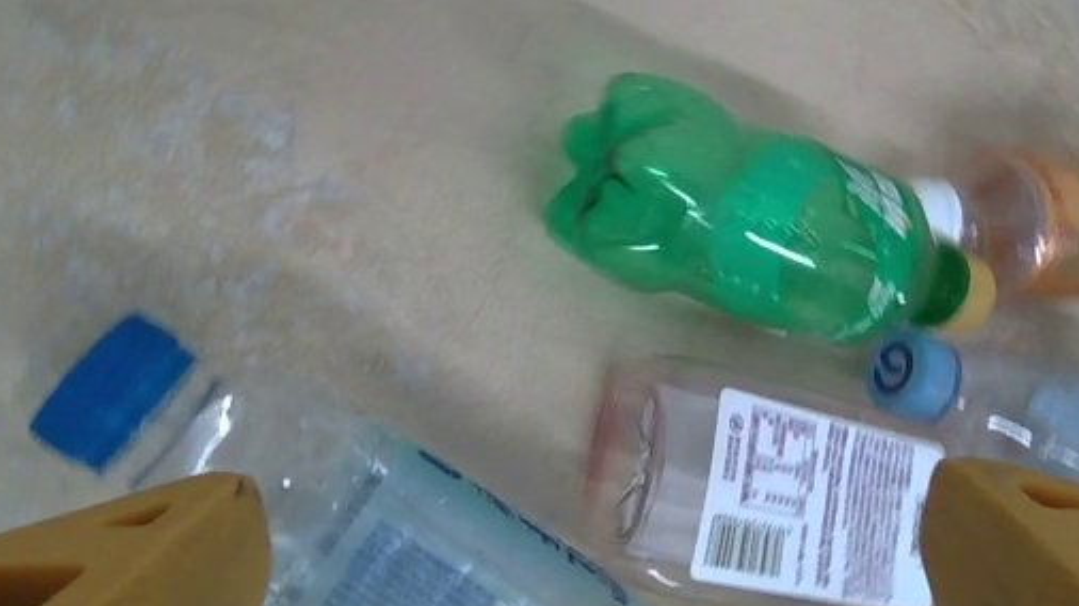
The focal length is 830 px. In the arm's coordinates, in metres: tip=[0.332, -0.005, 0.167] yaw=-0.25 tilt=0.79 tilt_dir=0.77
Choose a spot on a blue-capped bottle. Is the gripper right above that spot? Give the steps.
Blue-capped bottle: at (421, 598)
Spot straight below the gripper: (366, 433)
Offset right in the picture ≈ 0.013 m
Offset up in the picture ≈ -0.035 m
Picture right, in the arm's axes = (cos(yaw), sin(yaw)) = (cos(-0.25), sin(-0.25)) = (0.969, -0.247)
Picture up, in the arm's axes = (-sin(yaw), cos(yaw)) = (0.247, 0.969)
Move = offset right · picture right + offset up · picture up = 0.013 · (0.969, -0.247) + (-0.035) · (0.247, 0.969) = (0.004, -0.037) m
Goal = tip + move = (0.332, -0.005) + (0.004, -0.037) = (0.336, -0.042) m
Distance to move = √(0.004² + (-0.037)²) = 0.037 m
Lined up (within 0.02 m)? 0.037 ≥ 0.02, so no
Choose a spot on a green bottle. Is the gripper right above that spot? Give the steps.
Green bottle: at (755, 222)
Spot straight below the gripper: (366, 433)
Offset right in the picture ≈ 0.104 m
Offset up in the picture ≈ 0.054 m
Picture right, in the arm's axes = (cos(yaw), sin(yaw)) = (cos(-0.25), sin(-0.25)) = (0.969, -0.247)
Picture up, in the arm's axes = (-sin(yaw), cos(yaw)) = (0.247, 0.969)
Move = offset right · picture right + offset up · picture up = 0.104 · (0.969, -0.247) + 0.054 · (0.247, 0.969) = (0.114, 0.027) m
Goal = tip + move = (0.332, -0.005) + (0.114, 0.027) = (0.446, 0.022) m
Distance to move = √(0.114² + 0.027²) = 0.117 m
Lined up (within 0.02 m)? 0.117 ≥ 0.02, so no
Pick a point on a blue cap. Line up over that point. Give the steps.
Blue cap: at (131, 372)
Spot straight below the gripper: (366, 433)
Offset right in the picture ≈ -0.048 m
Offset up in the picture ≈ 0.014 m
Picture right, in the arm's axes = (cos(yaw), sin(yaw)) = (cos(-0.25), sin(-0.25)) = (0.969, -0.247)
Picture up, in the arm's axes = (-sin(yaw), cos(yaw)) = (0.247, 0.969)
Move = offset right · picture right + offset up · picture up = -0.048 · (0.969, -0.247) + 0.014 · (0.247, 0.969) = (-0.043, 0.025) m
Goal = tip + move = (0.332, -0.005) + (-0.043, 0.025) = (0.289, 0.020) m
Distance to move = √((-0.043)² + 0.025²) = 0.050 m
Lined up before the move (within 0.02 m)? 0.050 ≥ 0.02, so no
